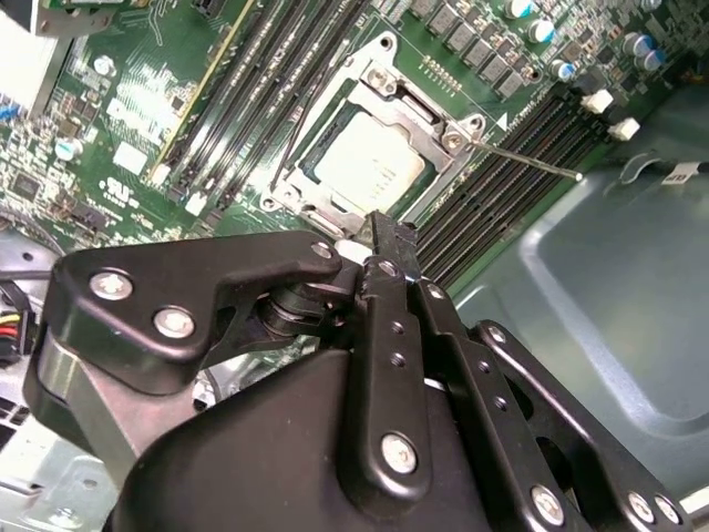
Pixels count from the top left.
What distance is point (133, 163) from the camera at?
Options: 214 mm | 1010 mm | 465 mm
214 mm
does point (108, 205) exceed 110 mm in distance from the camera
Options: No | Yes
Yes
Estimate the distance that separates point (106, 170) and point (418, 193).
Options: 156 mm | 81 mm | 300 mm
156 mm
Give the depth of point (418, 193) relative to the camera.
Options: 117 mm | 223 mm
223 mm
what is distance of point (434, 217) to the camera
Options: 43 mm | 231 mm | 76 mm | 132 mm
231 mm
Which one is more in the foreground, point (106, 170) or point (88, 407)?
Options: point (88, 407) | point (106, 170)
point (88, 407)
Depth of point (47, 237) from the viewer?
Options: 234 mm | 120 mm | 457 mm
234 mm
